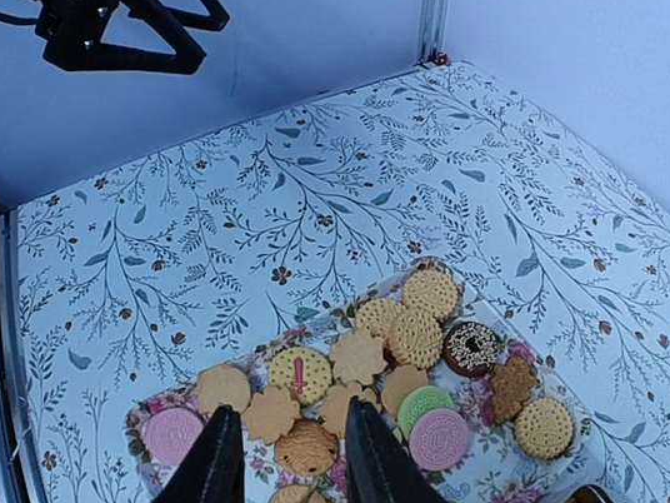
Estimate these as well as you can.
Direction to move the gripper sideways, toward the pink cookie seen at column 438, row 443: right.
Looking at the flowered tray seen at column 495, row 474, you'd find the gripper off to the left in this shot.
